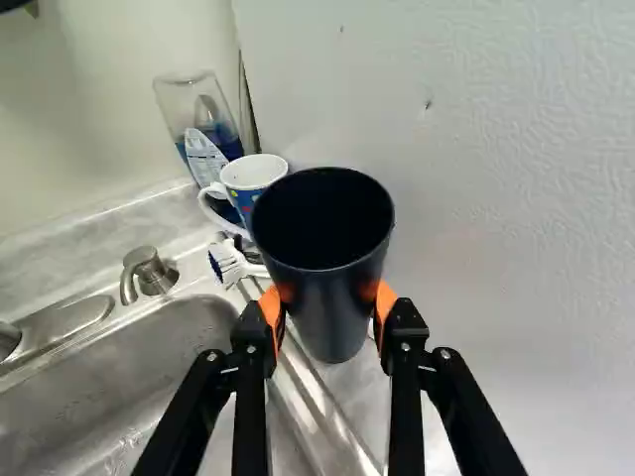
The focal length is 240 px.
| distance to the spot at (x=130, y=463) minus distance to the spot at (x=462, y=253) | 8 inches |
| the white mug at (x=232, y=182) observed depth | 12 inches |
| depth to the spot at (x=170, y=306) | 14 inches |
| the spot at (x=450, y=278) vs the spot at (x=517, y=299) nearer | the spot at (x=517, y=299) |
